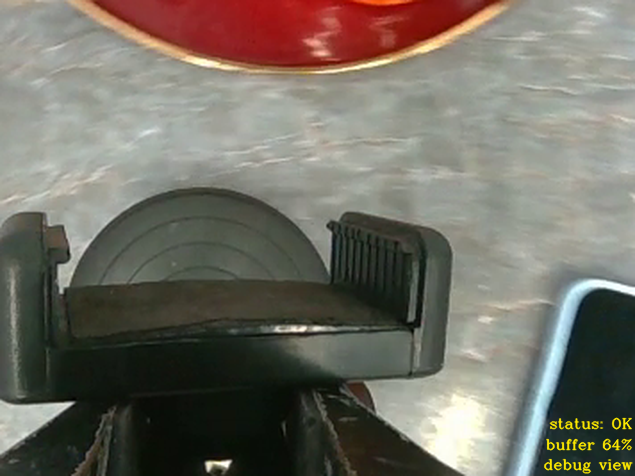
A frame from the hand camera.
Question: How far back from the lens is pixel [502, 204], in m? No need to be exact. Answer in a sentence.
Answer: The camera is 0.33 metres from pixel [502, 204].

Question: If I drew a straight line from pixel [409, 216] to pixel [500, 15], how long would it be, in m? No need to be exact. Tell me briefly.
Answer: 0.10 metres

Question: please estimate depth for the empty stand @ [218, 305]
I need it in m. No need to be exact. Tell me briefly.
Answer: Roughly 0.12 metres.

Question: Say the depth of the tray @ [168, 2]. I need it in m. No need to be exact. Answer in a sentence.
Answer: It's about 0.31 metres away.

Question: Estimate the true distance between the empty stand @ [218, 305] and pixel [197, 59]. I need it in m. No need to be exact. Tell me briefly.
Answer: Looks like 0.20 metres.

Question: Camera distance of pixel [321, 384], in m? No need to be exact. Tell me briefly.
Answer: About 0.12 metres from the camera.

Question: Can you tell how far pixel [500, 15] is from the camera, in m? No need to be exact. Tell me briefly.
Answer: Somewhere near 0.33 metres.

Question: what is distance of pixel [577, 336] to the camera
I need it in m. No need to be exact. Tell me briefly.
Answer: Approximately 0.31 metres.

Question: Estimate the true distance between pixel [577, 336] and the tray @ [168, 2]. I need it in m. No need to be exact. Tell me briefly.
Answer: About 0.23 metres, straight-line.

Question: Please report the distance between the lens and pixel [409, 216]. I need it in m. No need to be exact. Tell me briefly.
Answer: 0.32 metres or so.

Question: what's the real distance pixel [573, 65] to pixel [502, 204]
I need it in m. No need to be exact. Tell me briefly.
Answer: Roughly 0.07 metres.

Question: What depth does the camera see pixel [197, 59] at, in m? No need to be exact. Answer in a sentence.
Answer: It's 0.29 metres away.

